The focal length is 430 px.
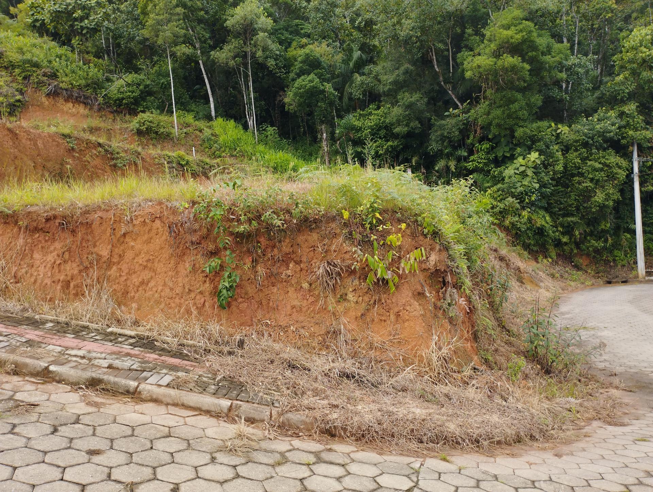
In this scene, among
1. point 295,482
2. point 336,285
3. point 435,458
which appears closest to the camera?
point 295,482

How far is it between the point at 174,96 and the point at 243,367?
76.7 feet

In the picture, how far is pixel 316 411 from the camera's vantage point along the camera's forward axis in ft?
11.5

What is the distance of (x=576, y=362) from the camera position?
5.93m

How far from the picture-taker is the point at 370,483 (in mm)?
2768

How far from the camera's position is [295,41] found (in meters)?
28.0

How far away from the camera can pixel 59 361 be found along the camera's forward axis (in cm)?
406

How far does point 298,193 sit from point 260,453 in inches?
117

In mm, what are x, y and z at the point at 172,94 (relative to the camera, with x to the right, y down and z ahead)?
(-8011, -7861, 22375)

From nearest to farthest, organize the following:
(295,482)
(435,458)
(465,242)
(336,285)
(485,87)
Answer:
(295,482)
(435,458)
(336,285)
(465,242)
(485,87)

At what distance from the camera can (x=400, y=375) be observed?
4195 mm

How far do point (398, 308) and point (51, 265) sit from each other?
4.66 m

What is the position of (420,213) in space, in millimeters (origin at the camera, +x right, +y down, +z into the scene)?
(1123, -382, 5145)

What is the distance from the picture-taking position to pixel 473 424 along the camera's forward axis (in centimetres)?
354

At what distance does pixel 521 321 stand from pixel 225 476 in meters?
6.19

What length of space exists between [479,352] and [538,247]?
1655 cm

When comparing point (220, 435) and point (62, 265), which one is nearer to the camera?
point (220, 435)

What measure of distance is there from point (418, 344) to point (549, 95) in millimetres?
20390

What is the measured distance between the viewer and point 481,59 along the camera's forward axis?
58.2ft

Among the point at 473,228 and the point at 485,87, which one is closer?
the point at 473,228

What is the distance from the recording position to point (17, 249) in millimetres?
6062

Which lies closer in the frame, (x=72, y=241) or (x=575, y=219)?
(x=72, y=241)

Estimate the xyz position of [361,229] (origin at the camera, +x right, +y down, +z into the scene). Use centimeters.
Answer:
(39, -18, 490)
